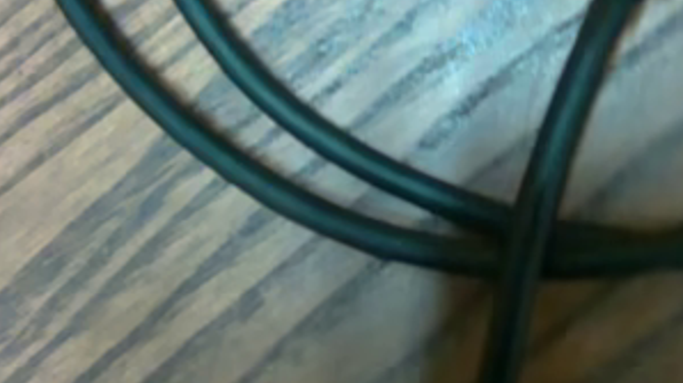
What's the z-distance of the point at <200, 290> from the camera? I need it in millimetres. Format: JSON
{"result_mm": 113}
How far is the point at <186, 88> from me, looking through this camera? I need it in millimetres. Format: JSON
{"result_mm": 114}
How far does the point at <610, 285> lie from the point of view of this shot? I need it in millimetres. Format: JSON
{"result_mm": 98}
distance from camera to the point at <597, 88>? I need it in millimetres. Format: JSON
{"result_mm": 91}
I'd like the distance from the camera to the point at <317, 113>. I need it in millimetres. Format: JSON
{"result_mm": 108}
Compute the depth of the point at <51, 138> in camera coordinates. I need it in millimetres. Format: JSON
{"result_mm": 119}
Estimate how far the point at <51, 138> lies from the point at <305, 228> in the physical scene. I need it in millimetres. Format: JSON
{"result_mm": 43}
